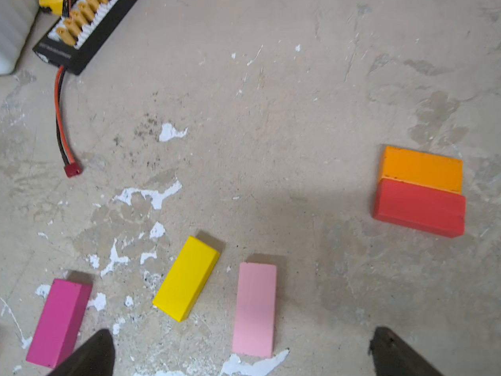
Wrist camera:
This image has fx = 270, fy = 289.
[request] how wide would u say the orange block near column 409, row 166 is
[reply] 1.1 inches
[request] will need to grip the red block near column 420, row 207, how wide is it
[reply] 1.3 inches
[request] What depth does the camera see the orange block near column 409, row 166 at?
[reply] 8.5 inches
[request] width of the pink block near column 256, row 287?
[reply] 1.2 inches
